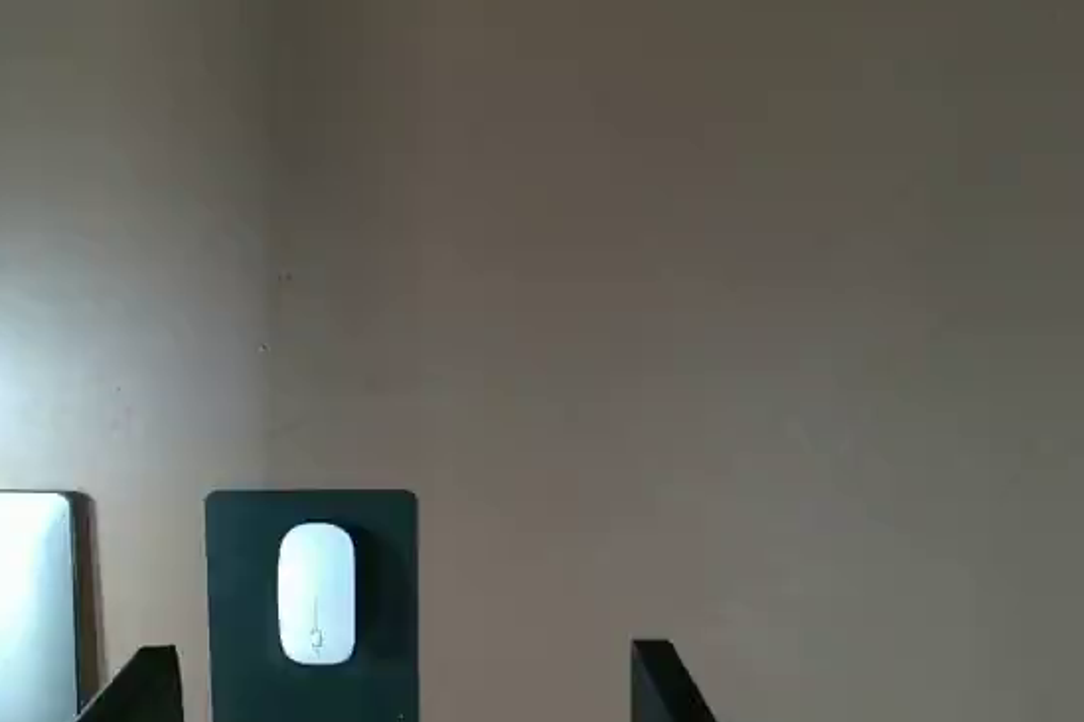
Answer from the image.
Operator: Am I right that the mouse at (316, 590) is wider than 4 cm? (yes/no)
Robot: yes
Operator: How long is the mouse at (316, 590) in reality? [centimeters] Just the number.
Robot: 10.7
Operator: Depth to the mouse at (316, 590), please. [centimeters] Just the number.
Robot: 56.5
